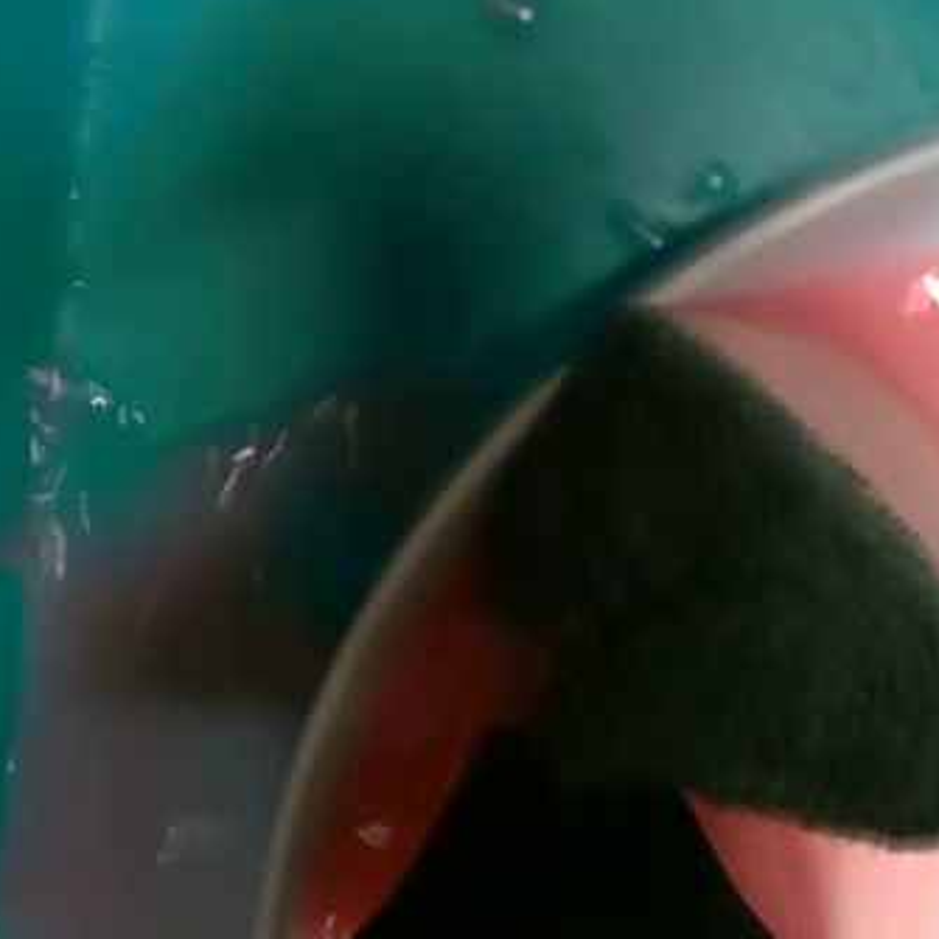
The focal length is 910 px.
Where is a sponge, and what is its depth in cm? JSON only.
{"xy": [805, 682], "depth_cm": 7.9}
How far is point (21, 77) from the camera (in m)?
0.086
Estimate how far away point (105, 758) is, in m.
0.104
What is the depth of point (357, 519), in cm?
9.9
